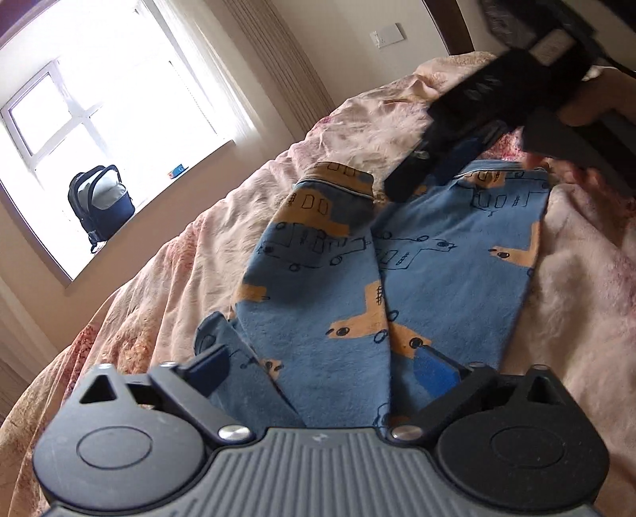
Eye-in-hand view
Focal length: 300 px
- Now determine: the bedspread at column 179, row 286 or the pants at column 358, row 278, which is farther from the camera?
a: the pants
b: the bedspread
- b
- Need the closer of the point at column 398, row 98 and the point at column 455, row 300 to the camera.
a: the point at column 398, row 98
b: the point at column 455, row 300
- b
- i need the depth for the point at column 124, row 173
a: 176 centimetres
b: 48 centimetres
c: 92 centimetres
- a
